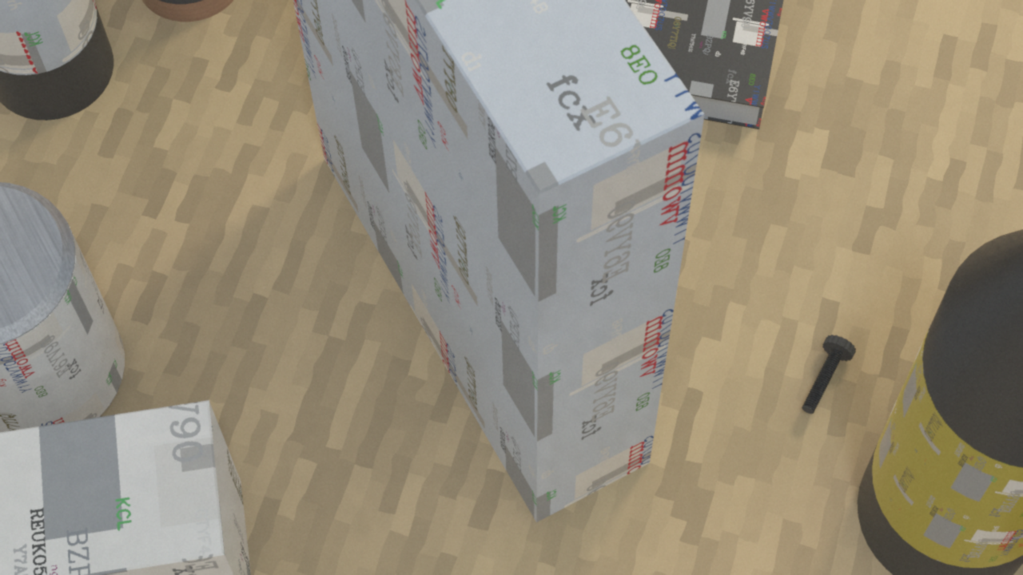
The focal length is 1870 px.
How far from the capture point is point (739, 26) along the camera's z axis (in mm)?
889

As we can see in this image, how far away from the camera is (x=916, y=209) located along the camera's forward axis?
86.8 cm

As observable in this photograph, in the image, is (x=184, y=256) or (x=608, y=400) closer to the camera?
(x=608, y=400)

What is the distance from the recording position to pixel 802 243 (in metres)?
0.86

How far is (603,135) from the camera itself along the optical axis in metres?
0.55

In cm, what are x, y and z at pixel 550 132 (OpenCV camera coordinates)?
(1.1, -4.6, 55.2)

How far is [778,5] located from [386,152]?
25.4 cm

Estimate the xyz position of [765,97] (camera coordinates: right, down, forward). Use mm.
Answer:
(118, -88, 872)

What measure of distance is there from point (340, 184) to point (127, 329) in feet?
0.39

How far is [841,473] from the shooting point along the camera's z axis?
2.659 feet

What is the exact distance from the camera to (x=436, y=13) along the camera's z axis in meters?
0.57

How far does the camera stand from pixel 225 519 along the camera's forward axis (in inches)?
28.57

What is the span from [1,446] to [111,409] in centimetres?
10.8

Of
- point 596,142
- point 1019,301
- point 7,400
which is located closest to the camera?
point 596,142

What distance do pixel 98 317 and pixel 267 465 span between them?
0.10 metres

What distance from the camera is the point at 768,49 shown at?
2.898ft

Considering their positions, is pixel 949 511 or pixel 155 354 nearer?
pixel 949 511
